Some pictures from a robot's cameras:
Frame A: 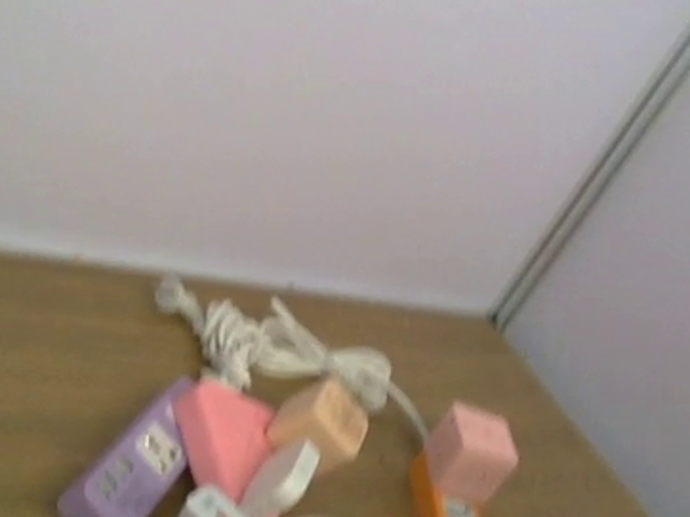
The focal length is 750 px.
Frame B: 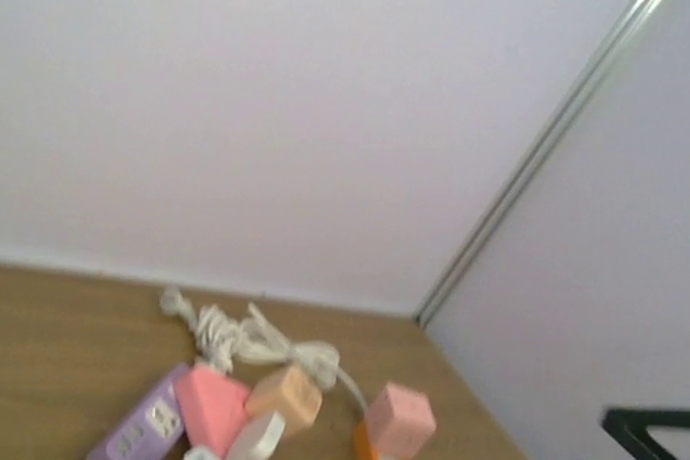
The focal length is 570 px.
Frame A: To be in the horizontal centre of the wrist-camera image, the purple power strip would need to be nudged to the right.
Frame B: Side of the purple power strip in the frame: left.
